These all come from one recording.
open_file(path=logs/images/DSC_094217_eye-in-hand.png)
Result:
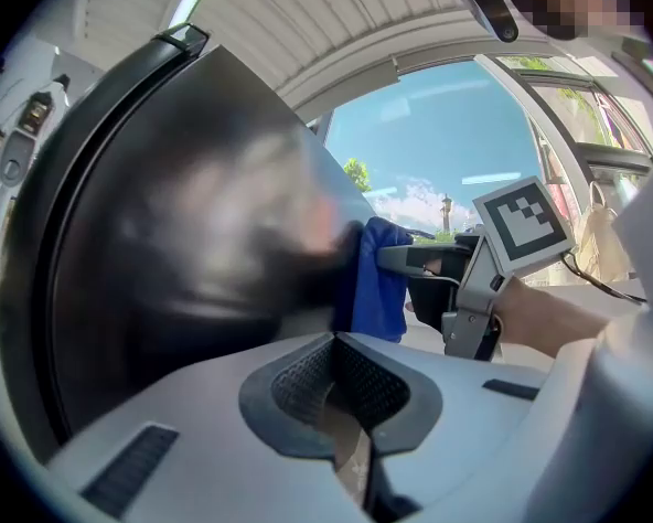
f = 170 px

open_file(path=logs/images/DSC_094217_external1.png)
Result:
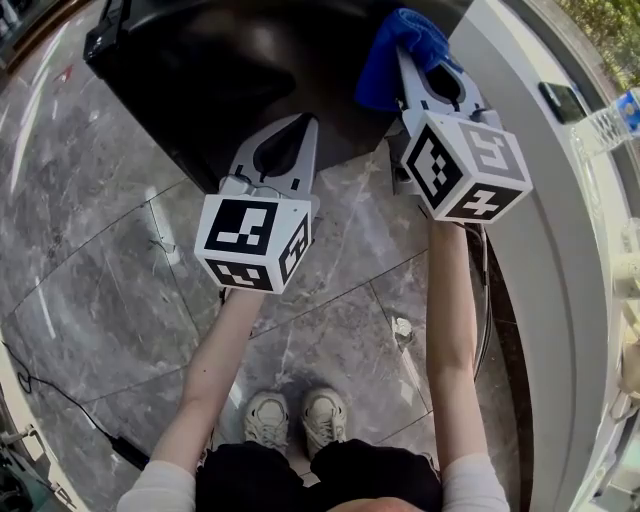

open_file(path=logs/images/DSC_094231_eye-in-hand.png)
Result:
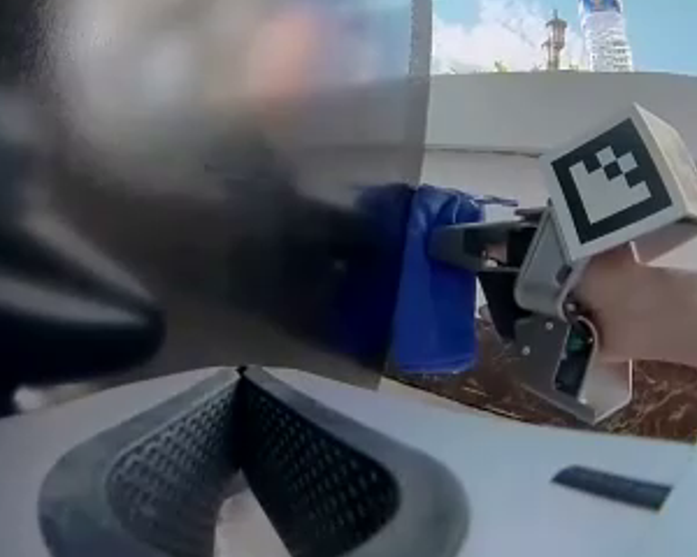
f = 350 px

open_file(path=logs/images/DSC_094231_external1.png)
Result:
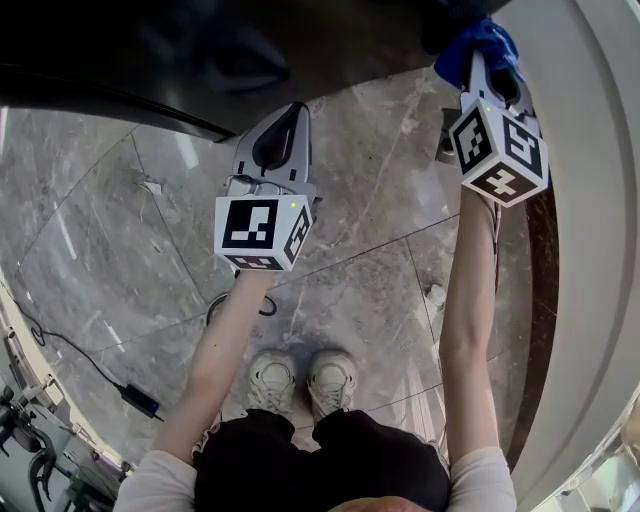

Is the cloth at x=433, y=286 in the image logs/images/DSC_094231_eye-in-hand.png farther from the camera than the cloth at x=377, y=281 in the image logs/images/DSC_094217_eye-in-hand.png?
Yes
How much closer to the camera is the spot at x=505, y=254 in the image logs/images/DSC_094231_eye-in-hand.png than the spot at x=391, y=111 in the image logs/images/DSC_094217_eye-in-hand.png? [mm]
927 millimeters
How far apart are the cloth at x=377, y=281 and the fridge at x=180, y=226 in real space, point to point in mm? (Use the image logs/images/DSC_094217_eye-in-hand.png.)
204 millimeters
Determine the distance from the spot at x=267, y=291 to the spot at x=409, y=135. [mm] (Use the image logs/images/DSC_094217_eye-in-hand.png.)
1639 millimeters
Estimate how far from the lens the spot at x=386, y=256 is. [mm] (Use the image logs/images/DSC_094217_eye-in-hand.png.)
192 millimeters
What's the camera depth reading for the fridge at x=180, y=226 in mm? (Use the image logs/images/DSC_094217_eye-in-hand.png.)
65 millimeters
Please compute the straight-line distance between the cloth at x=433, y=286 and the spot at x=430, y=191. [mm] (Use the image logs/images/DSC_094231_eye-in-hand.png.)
81 millimeters
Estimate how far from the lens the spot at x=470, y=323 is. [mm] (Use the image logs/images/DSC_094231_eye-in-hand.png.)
321 millimeters
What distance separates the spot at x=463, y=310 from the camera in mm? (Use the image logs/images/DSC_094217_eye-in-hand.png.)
112 millimeters
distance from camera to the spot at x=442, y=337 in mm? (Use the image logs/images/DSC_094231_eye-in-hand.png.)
321 millimeters
